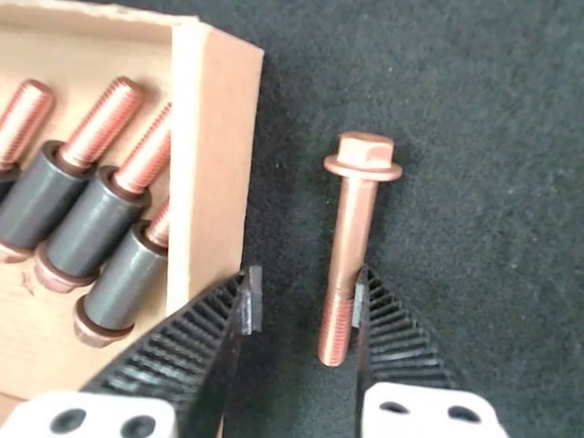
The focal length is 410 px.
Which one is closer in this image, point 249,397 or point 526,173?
point 526,173

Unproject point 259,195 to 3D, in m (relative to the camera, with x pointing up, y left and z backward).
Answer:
(0.005, 0.008, -0.143)

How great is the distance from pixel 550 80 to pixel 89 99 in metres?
0.144

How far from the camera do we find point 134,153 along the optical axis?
5.42 inches

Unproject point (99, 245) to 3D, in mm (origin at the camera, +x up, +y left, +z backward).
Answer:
(-12, 65, -146)

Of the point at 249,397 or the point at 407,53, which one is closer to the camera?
the point at 407,53

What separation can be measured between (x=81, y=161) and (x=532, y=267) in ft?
0.499

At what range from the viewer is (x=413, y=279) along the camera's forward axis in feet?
0.458

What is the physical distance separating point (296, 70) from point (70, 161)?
0.272ft

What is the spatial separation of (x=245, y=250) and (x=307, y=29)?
0.251 feet

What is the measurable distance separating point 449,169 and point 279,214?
0.184ft

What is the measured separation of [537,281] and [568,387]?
41 mm

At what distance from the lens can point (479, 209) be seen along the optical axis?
0.128 metres

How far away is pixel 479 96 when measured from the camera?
119 mm

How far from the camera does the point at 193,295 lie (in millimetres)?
117

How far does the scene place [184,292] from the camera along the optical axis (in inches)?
4.54

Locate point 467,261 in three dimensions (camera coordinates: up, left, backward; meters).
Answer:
(-0.016, -0.059, -0.134)

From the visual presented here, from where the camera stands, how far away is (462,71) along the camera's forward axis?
118 mm

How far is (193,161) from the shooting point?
102mm

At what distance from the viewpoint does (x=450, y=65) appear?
119mm
